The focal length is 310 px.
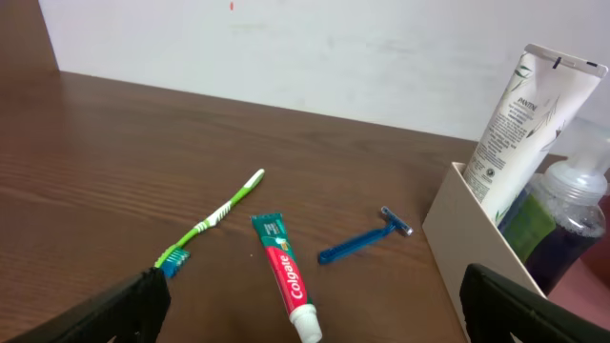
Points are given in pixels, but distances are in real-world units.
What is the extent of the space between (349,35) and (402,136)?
0.204m

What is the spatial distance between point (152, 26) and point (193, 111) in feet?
0.573

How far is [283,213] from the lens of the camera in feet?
1.173

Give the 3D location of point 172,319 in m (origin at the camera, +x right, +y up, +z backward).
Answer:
(-0.105, -0.114, -0.238)

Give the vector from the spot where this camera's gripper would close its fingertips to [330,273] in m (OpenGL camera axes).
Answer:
(0.022, -0.063, -0.200)

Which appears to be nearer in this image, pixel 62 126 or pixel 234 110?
pixel 62 126

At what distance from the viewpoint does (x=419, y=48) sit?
0.523 metres

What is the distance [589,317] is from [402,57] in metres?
0.428

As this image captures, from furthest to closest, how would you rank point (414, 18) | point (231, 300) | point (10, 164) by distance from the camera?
point (414, 18)
point (10, 164)
point (231, 300)

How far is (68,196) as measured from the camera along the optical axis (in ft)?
1.087

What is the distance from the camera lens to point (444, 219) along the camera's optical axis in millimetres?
319

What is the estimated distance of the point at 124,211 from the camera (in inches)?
12.82

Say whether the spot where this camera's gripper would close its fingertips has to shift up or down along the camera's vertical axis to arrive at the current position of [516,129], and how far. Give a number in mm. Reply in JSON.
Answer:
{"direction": "up", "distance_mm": 70}

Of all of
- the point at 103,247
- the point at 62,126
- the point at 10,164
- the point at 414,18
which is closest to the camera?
the point at 103,247

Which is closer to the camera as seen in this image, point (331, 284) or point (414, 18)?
point (331, 284)

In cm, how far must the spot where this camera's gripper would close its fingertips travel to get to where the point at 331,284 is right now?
20.4

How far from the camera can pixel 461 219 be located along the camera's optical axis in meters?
0.283

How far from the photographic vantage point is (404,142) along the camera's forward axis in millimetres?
560

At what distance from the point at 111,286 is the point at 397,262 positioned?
264mm

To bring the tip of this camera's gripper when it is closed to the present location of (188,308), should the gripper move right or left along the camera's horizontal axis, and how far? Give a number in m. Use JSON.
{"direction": "left", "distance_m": 0.095}

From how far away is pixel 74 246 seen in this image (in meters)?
0.281

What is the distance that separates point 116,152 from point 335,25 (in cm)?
38.8

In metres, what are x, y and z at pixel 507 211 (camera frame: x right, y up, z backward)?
(0.186, -0.036, -0.287)

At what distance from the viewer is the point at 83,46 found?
0.585 m

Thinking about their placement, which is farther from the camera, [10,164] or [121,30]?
[121,30]

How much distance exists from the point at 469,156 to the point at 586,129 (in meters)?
0.239

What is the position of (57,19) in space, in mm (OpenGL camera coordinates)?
(-460, 281, -563)
